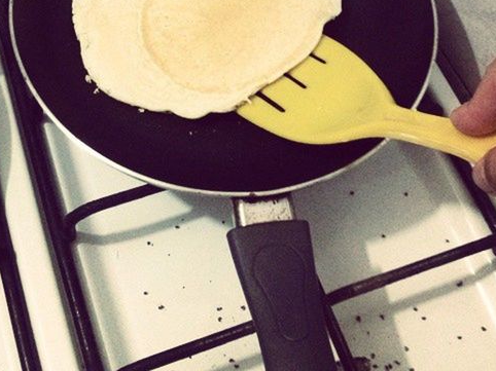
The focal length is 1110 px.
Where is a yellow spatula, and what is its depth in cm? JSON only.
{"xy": [355, 108], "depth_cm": 61.0}
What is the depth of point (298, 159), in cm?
61.2
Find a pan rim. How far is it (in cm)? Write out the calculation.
Location: (215, 191)
Endpoints: (21, 71), (437, 28)
Size in pixels = √((437 - 21)² + (71 - 28)²) = 418 px
True size ≈ 23.4 cm
Depth = focal length · true size / size in pixels = 1110 · 23.4 / 418 = 62.1 cm
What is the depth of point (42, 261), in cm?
58.2
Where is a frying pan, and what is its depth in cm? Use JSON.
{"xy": [228, 138], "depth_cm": 62.5}
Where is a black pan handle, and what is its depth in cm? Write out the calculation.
Location: (283, 294)
Endpoints: (261, 222), (306, 370)
Size in pixels = √((306 - 261)² + (370 - 222)²) = 155 px
True size ≈ 7.6 cm
Depth = focal length · true size / size in pixels = 1110 · 7.6 / 155 = 54.4 cm
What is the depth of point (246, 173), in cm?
60.5
